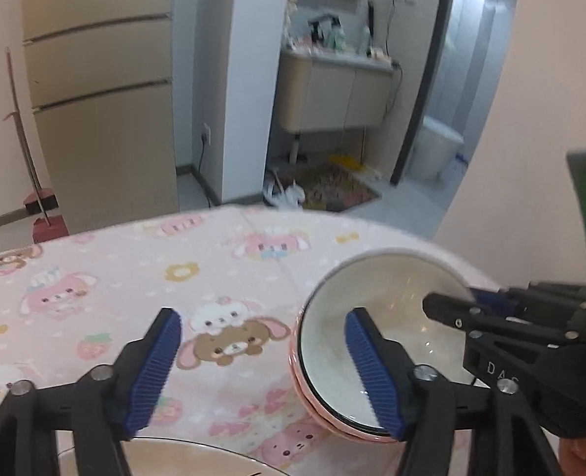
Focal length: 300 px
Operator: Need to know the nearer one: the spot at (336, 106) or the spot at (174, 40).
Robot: the spot at (174, 40)
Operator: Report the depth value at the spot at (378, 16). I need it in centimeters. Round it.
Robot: 157 centimetres
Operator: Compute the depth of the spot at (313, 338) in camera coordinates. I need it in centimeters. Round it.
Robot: 17 centimetres
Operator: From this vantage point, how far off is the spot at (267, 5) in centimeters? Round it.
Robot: 94 centimetres
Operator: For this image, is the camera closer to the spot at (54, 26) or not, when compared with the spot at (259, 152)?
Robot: yes
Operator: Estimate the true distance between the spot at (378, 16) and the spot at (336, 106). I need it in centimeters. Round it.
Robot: 87 centimetres
